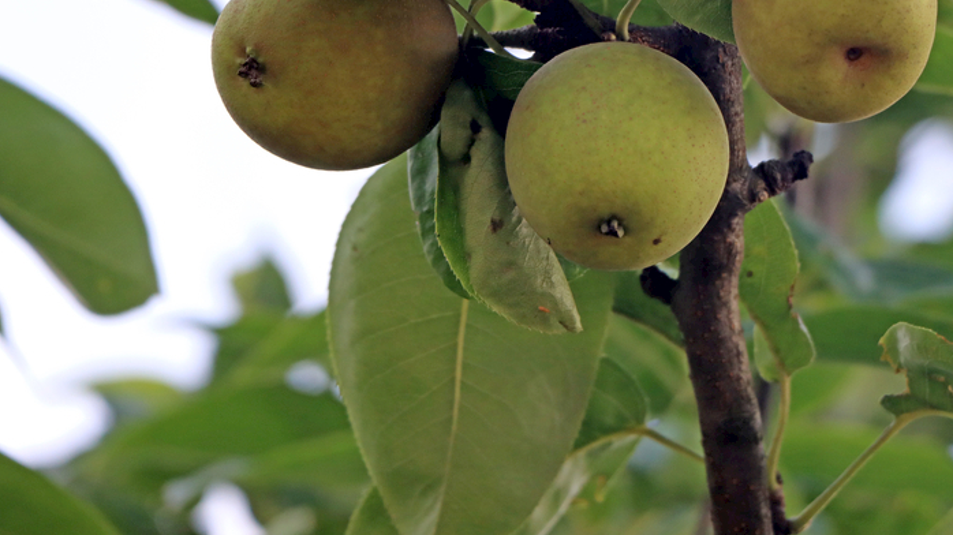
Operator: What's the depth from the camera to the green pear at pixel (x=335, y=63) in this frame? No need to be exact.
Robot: I'd say 0.34 meters.
